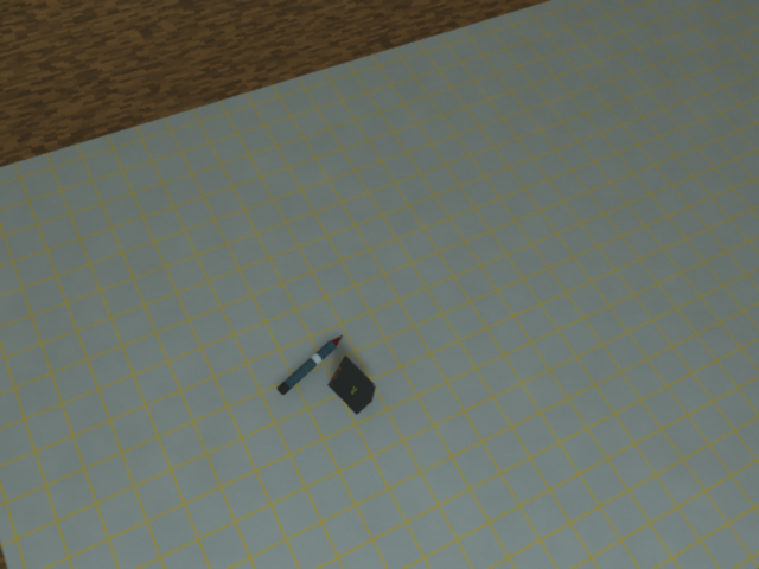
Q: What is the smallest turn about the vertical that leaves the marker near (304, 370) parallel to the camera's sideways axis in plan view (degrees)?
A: 47°
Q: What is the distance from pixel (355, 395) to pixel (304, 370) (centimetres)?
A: 6.8 cm
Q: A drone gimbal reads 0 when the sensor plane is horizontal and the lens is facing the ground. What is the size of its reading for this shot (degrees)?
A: 30°
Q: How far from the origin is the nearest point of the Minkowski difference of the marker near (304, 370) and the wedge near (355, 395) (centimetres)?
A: 2.5 cm
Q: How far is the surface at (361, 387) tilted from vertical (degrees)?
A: 26°
